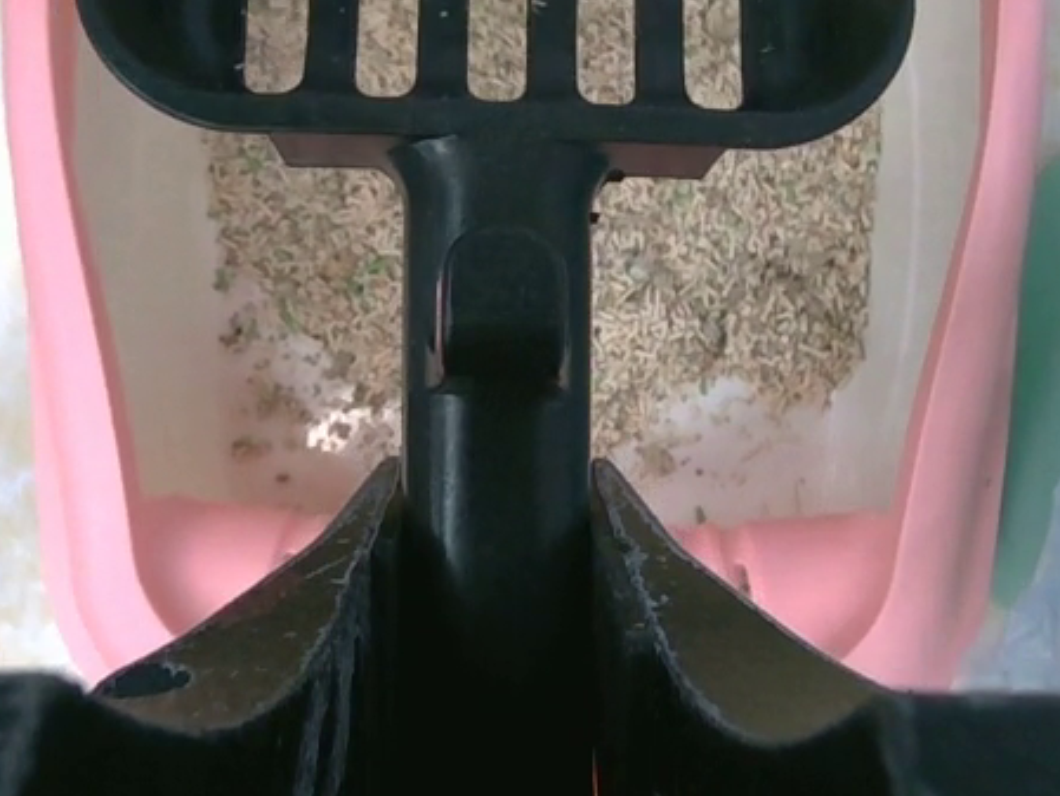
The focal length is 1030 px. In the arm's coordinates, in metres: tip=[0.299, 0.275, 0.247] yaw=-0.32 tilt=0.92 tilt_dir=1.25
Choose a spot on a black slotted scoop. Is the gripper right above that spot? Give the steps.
Black slotted scoop: at (499, 166)
Where the gripper would land: (504, 478)
Offset right in the image ≈ -0.001 m
Offset up in the image ≈ 0.039 m
Image right, in the arm's axes = (cos(yaw), sin(yaw)) = (cos(-0.32), sin(-0.32)) = (0.949, -0.315)
Image up, in the arm's axes = (-sin(yaw), cos(yaw)) = (0.315, 0.949)
Move = offset right × image right + offset up × image up = -0.001 × (0.949, -0.315) + 0.039 × (0.315, 0.949) = (0.011, 0.037) m
New position = tip + move = (0.299, 0.275) + (0.011, 0.037) = (0.310, 0.312) m
Distance to move = √(0.011² + 0.037²) = 0.039 m
Lined up (within 0.02 m)? 0.039 ≥ 0.02, so no
